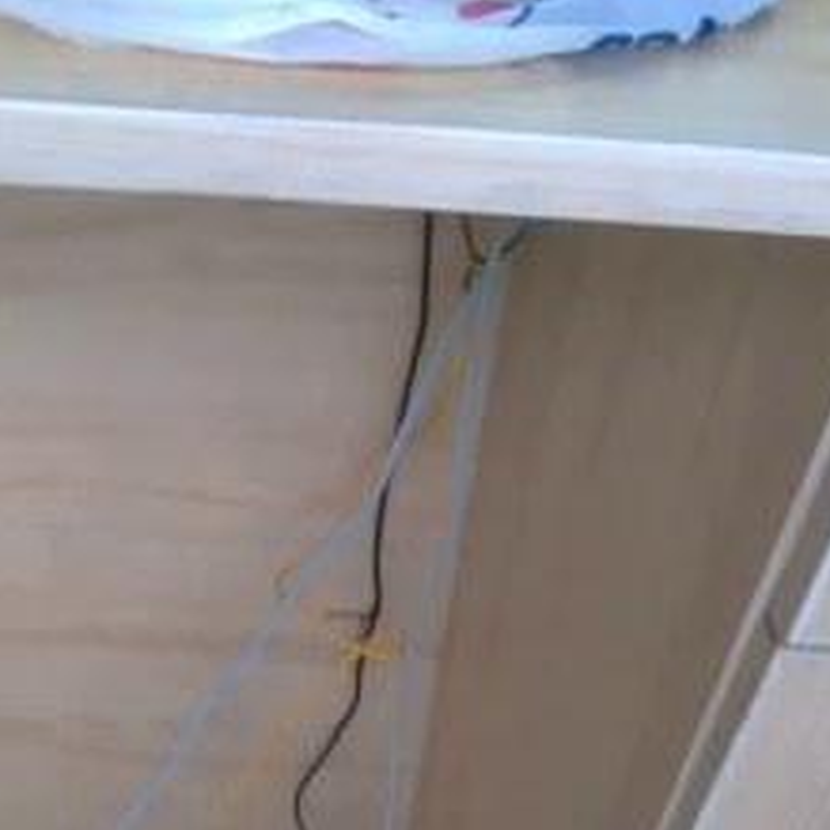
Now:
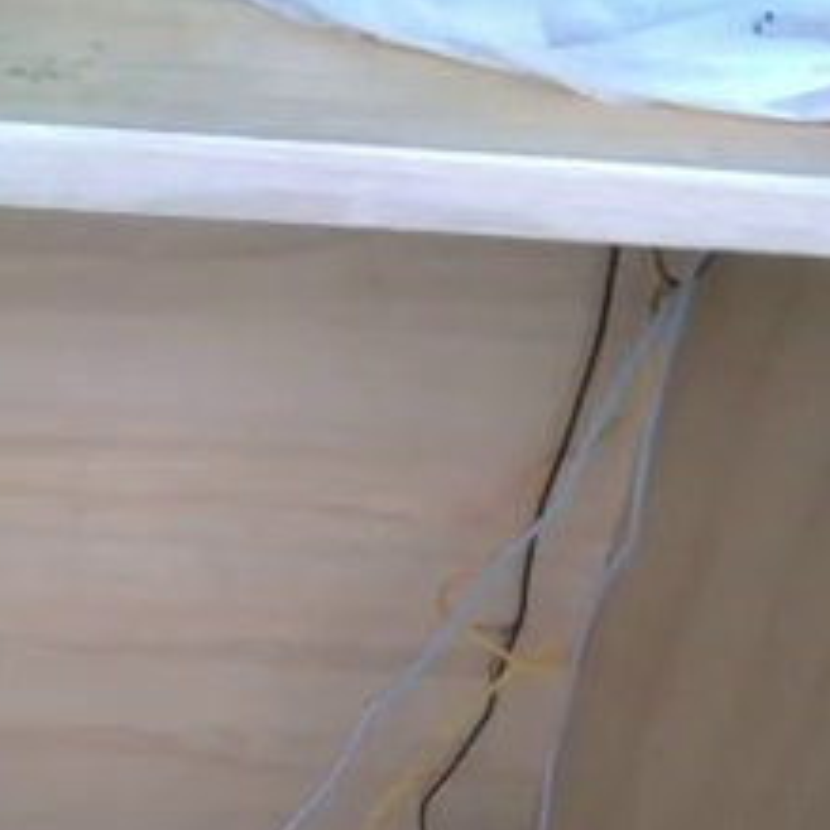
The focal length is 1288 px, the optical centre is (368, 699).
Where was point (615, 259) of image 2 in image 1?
[435, 237]
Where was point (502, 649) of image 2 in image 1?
[353, 637]
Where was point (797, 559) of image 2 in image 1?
[573, 536]
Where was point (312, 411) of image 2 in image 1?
[145, 391]
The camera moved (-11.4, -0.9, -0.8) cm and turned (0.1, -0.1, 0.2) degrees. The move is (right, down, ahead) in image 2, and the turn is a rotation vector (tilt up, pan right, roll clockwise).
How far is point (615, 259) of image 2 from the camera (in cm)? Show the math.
Same point in image 1: (435, 237)
Lens distortion: small
With the camera's turn undone = (435, 237) rotated by (-0.1, 0.1, -0.2) degrees = (436, 239)
Disparity in x = 436 − 615 = -179 px
Pixels from centre = 436 − 368 = 68 px
Depth = (focal length × move right − pixels from centre × move ahead) / disparity = (1288 × (-11.4) − 68 × (-0.8)) / (-179) = (-14683.2 − (-54.4)) / (-179) = -14628.8 / (-179) = 81.7 cm
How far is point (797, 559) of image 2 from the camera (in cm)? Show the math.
Same point in image 1: (573, 536)
Lens distortion: small
With the camera's turn undone = (573, 536) rotated by (-0.1, 0.1, -0.2) degrees = (575, 538)
Disparity in x = 575 − 797 = -222 px
Pixels from centre = 575 − 368 = 207 px
Depth = (focal length × move right − pixels from centre × move ahead) / disparity = (1288 × (-11.4) − 207 × (-0.8)) / (-222) = (-14683.2 − (-165.6)) / (-222) = -14517.6 / (-222) = 65.4 cm
